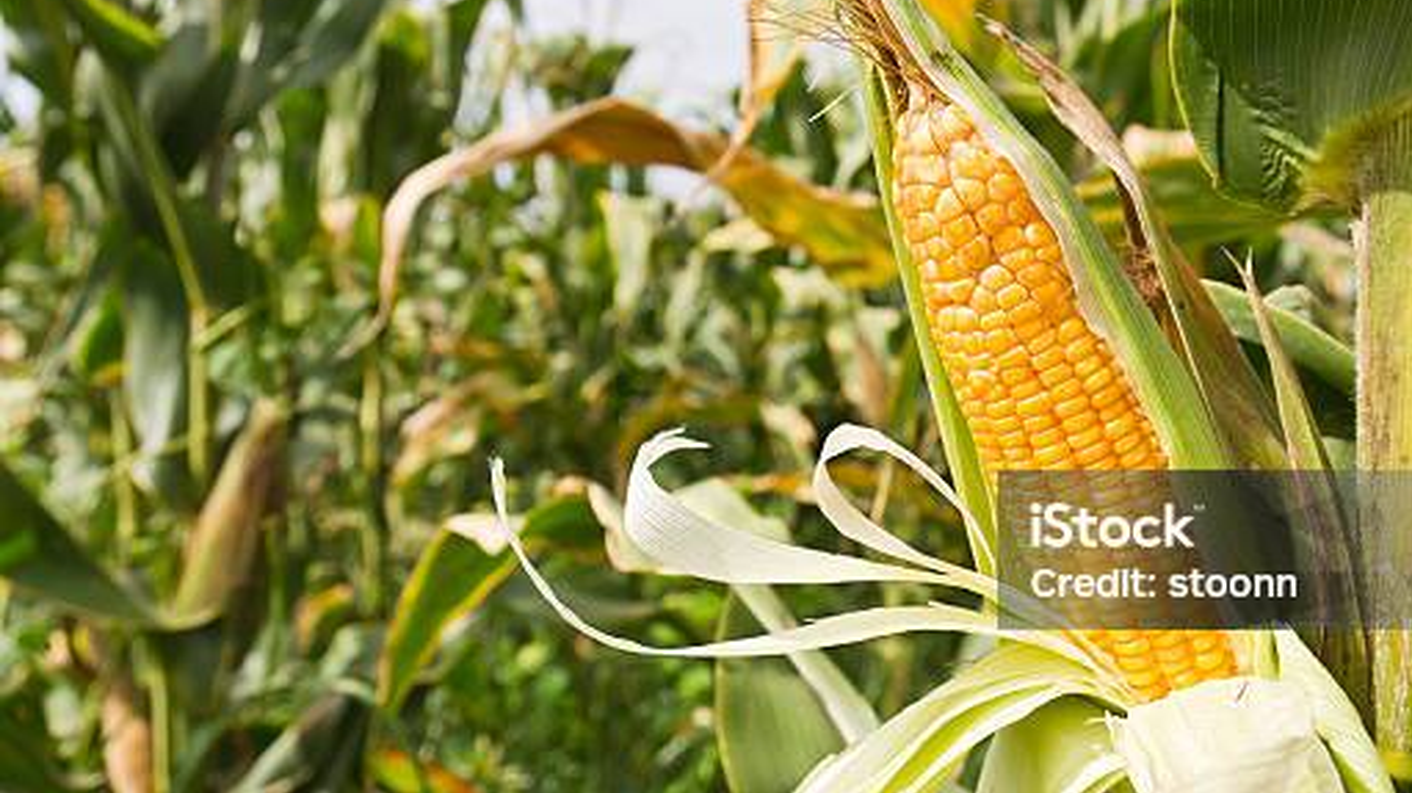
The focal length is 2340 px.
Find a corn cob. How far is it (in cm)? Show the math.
Location: (1026, 346)
Opposite edges: (910, 103), (1186, 683)
Span in the image = sqrt((1186 - 910)**2 + (683 - 103)**2) = 642 px
True span ~ 15.5 cm
Depth = focal length * true span / span in the image = 2340 * 15.5 / 642 = 56.5 cm
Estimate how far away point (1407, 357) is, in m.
0.519
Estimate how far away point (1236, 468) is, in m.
0.557
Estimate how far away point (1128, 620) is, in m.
0.561
